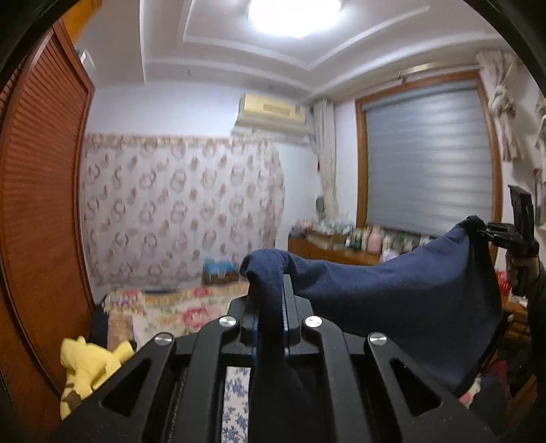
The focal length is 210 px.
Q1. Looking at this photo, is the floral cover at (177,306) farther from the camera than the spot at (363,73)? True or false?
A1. False

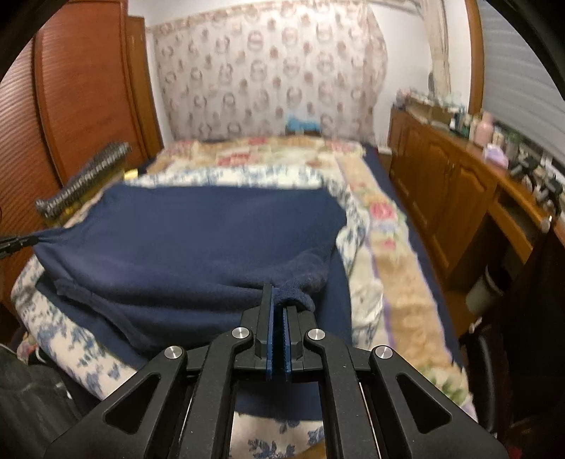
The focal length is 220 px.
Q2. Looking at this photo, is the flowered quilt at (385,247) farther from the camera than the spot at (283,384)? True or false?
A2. True

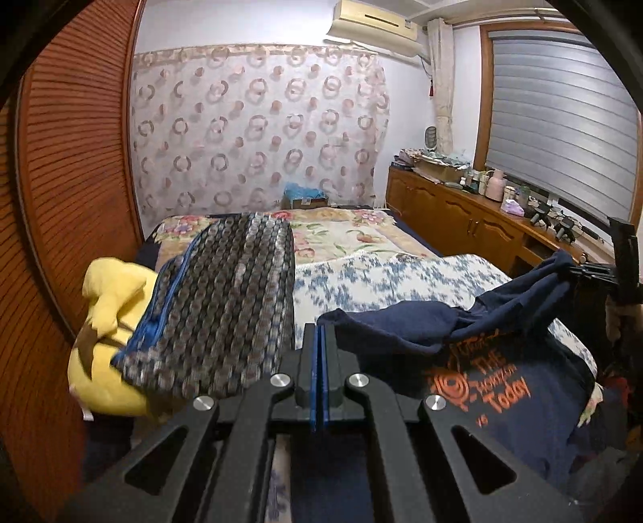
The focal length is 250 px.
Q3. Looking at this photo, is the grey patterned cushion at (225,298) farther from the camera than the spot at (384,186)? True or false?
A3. False

